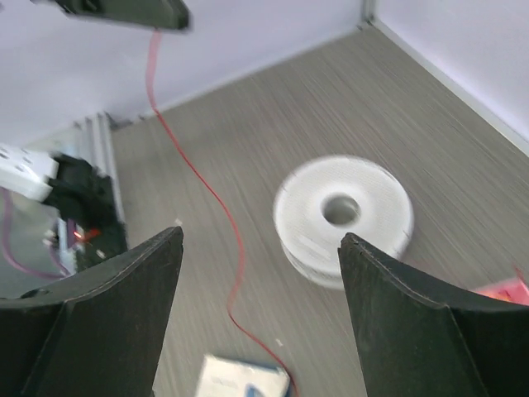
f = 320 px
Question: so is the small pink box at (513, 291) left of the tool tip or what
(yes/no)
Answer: no

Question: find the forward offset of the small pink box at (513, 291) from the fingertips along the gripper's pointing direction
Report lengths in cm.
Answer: The small pink box at (513, 291) is 8.2 centimetres ahead.

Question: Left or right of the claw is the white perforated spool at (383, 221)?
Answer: Right, that's it.

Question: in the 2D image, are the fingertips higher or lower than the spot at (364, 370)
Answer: The fingertips are higher in the 2D image.

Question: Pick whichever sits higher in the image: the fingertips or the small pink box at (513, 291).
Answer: In the image, the fingertips appear higher than the small pink box at (513, 291).

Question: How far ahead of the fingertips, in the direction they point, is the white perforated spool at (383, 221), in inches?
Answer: Approximately 7.5 inches.

